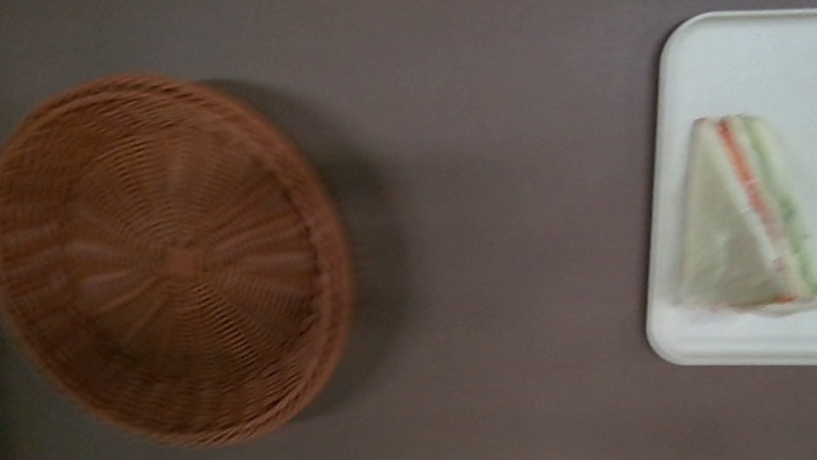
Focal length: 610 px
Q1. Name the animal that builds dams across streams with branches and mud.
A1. The beaver builds dams with branches and mud.

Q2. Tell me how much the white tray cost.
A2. I can't tell from the photo.

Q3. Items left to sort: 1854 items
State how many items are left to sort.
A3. 1854 items

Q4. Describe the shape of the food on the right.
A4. It is shaped like a triangular wedge.

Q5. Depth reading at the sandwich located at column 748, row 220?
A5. 43.9 centimeters

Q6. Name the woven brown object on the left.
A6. It is a wicker basket.

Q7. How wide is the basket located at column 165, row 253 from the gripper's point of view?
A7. 28.8 centimeters

